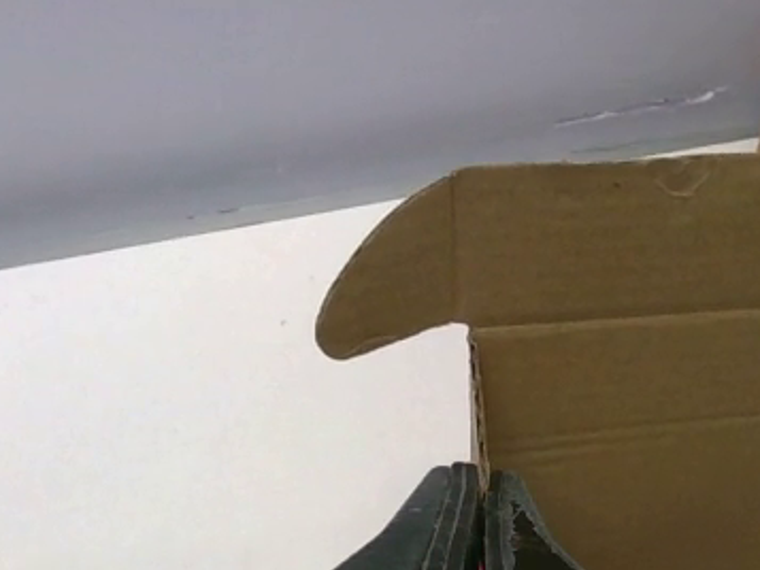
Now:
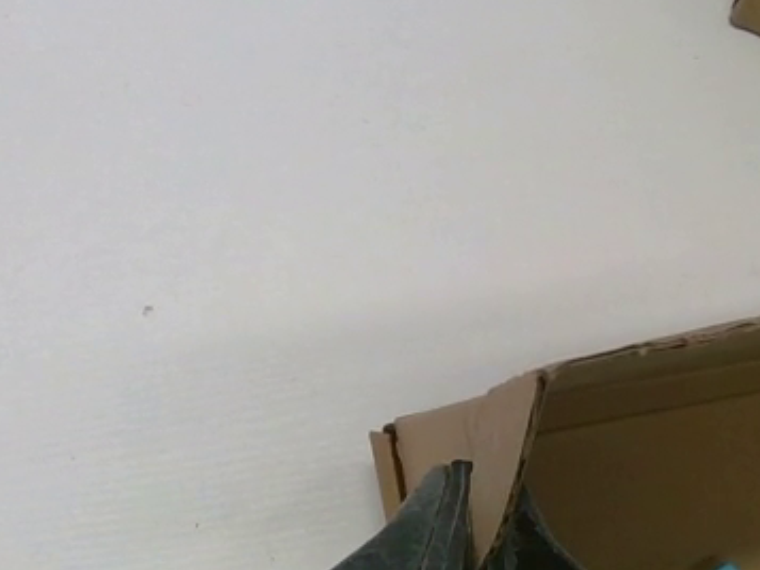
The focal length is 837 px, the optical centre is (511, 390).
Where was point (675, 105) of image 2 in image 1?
hidden
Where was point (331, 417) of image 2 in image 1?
out of view
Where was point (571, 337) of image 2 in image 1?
out of view
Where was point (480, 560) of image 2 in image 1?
on the gripper
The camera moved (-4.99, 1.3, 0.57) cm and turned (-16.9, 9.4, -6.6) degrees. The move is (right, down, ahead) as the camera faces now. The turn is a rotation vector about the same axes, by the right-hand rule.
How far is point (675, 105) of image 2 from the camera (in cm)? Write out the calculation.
In image 1: hidden, so can't triangulate
Estimated depth ≈ 35.3 cm
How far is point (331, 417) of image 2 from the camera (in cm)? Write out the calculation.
In image 1: out of view, so can't triangulate
Estimated depth ≈ 27.1 cm
